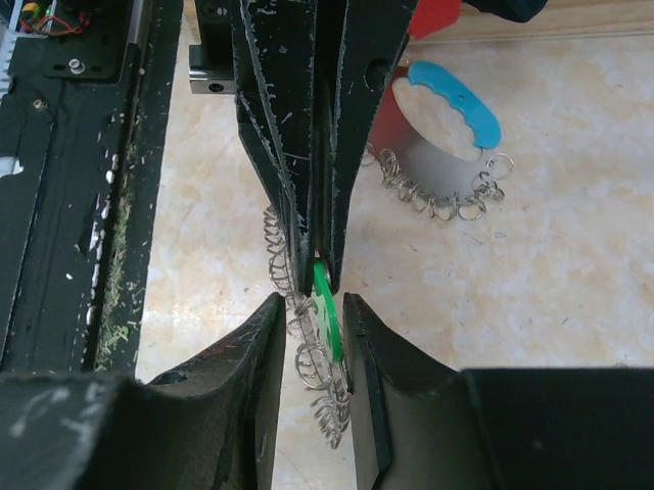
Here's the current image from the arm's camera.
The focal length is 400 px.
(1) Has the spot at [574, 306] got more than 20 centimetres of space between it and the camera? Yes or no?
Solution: Yes.
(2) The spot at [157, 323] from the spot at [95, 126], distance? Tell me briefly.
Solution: roughly 19.9 centimetres
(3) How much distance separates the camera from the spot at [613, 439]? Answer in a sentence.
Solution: That's 3.4 centimetres.
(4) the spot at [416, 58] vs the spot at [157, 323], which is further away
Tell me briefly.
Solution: Looks like the spot at [416, 58].
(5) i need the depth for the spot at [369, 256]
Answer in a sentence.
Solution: It's 35.1 centimetres away.
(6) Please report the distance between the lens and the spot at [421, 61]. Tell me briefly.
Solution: Looks like 40.2 centimetres.
